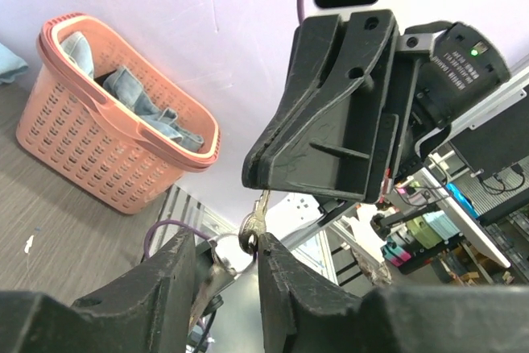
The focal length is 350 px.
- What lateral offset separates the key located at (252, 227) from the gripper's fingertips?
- 1.2 cm to the right
